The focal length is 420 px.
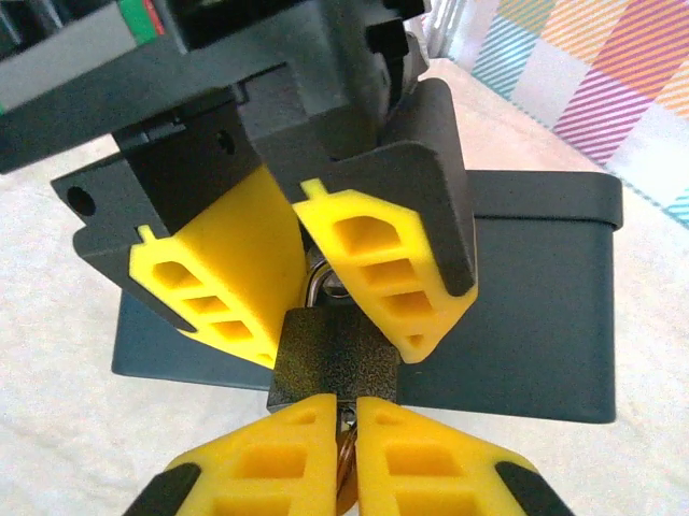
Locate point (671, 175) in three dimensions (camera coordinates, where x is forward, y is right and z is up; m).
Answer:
(0.466, 0.369, 0.093)

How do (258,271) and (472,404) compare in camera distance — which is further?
(472,404)

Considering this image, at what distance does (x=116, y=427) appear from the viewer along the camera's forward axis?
0.23 m

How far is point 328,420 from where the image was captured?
0.08 meters

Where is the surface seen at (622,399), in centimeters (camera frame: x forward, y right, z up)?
(29.0, 19.6, -9.7)

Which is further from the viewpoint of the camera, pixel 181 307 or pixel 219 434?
pixel 219 434

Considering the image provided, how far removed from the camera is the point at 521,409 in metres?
0.12

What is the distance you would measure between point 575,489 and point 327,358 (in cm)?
22.8

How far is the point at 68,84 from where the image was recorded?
61 millimetres

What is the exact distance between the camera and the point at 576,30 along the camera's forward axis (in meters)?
0.52

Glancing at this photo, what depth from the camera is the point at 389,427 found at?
7.5cm

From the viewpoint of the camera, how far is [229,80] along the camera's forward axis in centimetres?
5.6

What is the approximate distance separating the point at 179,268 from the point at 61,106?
40mm

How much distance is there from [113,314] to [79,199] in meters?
0.22

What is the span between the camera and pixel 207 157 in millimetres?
89

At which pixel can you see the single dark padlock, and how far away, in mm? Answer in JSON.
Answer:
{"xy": [333, 370], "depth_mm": 99}

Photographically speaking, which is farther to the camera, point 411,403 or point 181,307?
point 411,403

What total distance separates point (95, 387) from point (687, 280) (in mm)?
491
